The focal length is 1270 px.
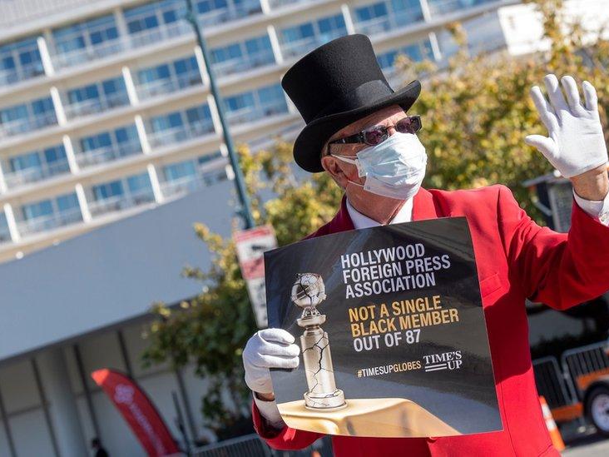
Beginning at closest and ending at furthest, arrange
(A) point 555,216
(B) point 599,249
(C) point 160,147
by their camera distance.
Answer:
1. (B) point 599,249
2. (A) point 555,216
3. (C) point 160,147

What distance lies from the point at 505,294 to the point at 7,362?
29.9m

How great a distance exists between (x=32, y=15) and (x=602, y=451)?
62.7 metres

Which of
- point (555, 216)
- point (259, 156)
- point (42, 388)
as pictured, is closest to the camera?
point (555, 216)

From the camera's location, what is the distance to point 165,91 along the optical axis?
72697 mm

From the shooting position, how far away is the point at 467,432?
3.35 metres

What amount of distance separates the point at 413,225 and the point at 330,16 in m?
71.3

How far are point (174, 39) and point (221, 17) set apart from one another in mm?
3055

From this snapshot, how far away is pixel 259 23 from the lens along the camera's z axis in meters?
73.5

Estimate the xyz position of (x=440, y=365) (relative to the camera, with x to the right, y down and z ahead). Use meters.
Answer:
(0.36, 0.36, 3.39)

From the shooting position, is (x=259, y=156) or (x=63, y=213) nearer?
(x=259, y=156)

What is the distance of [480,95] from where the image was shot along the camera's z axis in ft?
72.0

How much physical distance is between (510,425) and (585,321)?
2008cm

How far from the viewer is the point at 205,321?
22.1 metres

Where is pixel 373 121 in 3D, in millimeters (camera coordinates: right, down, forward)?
(200, -310, 3721)

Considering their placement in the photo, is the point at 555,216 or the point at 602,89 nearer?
the point at 555,216

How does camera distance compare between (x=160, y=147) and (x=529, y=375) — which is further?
(x=160, y=147)

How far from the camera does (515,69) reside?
22.5 m

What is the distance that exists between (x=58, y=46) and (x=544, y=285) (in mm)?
72041

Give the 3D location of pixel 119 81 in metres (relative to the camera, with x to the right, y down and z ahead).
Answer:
(-10.63, -8.46, 72.94)

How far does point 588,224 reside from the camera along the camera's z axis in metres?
3.25

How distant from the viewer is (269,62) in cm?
7297

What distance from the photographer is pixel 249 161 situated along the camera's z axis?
23232mm
